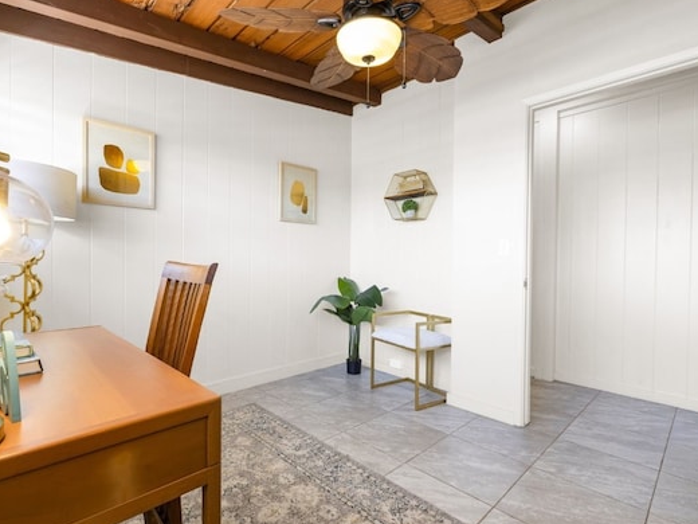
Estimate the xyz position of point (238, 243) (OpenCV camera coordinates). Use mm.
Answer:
(-953, -153, 3146)

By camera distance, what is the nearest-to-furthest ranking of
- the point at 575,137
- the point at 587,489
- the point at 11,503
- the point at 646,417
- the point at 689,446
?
the point at 11,503, the point at 587,489, the point at 689,446, the point at 646,417, the point at 575,137

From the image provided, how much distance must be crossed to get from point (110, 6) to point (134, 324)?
206 centimetres

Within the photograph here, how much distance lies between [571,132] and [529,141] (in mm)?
1382

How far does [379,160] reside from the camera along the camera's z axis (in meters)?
3.71

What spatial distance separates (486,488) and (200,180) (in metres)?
2.76

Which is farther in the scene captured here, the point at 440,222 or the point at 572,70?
the point at 440,222

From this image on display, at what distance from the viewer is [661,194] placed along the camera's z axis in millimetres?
3044

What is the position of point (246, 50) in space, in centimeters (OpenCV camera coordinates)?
(-79, -160, 283)

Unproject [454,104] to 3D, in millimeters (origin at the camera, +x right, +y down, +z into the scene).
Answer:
(815, -1232, 2992)

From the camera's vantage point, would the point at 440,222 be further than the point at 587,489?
Yes

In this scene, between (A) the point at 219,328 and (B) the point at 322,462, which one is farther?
(A) the point at 219,328

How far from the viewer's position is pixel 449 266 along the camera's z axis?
10.3 feet

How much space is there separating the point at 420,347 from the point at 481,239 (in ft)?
2.91

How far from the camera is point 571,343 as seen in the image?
3462 mm

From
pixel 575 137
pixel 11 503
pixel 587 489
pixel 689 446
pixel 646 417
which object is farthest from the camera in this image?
pixel 575 137

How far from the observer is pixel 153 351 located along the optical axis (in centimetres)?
157

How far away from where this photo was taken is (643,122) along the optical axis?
123 inches

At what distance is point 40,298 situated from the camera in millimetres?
2229

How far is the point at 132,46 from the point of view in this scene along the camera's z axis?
258cm

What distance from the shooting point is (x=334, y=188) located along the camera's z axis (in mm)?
3838

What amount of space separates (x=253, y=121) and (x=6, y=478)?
3108 millimetres

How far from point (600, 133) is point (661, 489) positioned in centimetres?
275
